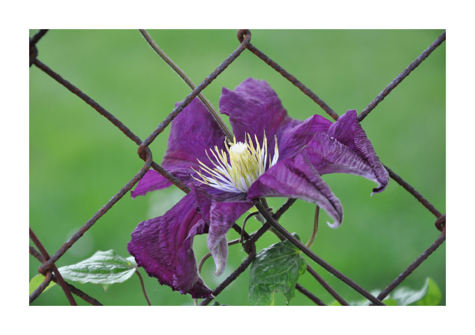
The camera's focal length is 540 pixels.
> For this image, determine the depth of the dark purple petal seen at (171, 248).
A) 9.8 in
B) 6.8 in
B) 6.8 in
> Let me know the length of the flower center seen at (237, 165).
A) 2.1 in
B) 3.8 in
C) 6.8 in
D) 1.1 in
D) 1.1 in
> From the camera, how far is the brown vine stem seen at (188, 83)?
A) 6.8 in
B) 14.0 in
A) 6.8 in
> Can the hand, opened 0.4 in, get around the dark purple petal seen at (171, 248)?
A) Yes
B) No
B) No
